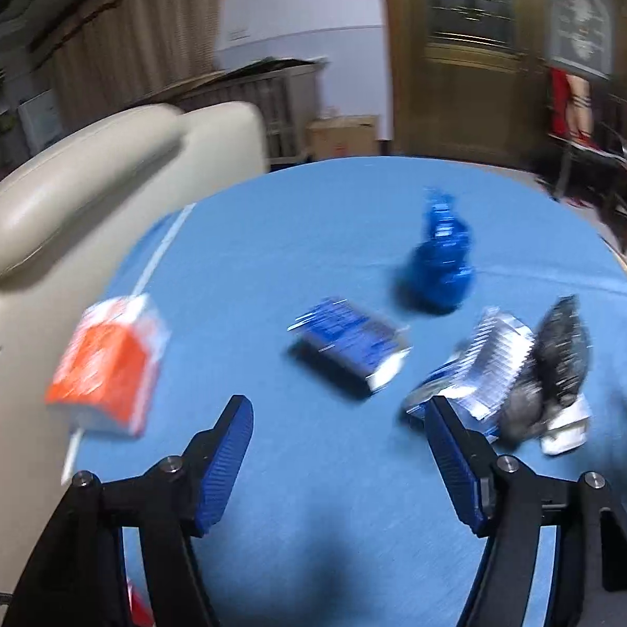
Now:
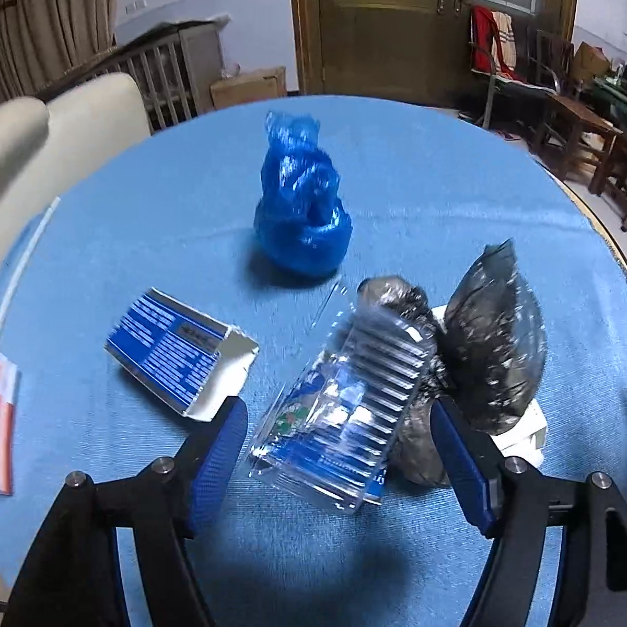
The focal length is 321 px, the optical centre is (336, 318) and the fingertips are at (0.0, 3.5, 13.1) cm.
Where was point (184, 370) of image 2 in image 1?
[366, 352]
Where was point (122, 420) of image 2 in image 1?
[287, 385]
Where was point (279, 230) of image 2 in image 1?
[431, 272]
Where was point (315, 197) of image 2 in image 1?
[459, 254]
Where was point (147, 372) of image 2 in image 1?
[336, 350]
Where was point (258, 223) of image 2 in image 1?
[410, 264]
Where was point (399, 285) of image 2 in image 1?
[509, 315]
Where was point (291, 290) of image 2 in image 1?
[426, 315]
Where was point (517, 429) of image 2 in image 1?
[570, 412]
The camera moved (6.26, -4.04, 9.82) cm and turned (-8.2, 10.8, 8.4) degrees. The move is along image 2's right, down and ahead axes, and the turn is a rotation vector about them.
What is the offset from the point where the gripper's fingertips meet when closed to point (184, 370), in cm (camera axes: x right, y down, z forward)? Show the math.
Match in image 1: (366, 352)
Lens distortion: too large to triangulate
Depth ≈ 16.0 cm
Right of the camera ≈ -8.4 cm
Down from the camera ≈ 2.8 cm
From the fingertips = (right, down, depth) - fingertips = (-8.4, 2.8, 16.0) - (0.0, 3.5, 13.1) = (-8.4, -0.7, 2.9) cm
Is that point where the fingertips would close? no
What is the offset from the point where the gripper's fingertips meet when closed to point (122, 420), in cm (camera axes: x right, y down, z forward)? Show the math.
Match in image 1: (287, 385)
Lens distortion: too large to triangulate
Depth ≈ 18.0 cm
Right of the camera ≈ -15.0 cm
Down from the camera ≈ 7.1 cm
From the fingertips = (right, down, depth) - fingertips = (-15.0, 7.1, 18.0) - (0.0, 3.5, 13.1) = (-15.0, 3.6, 4.9) cm
Is that point where the fingertips would close? no
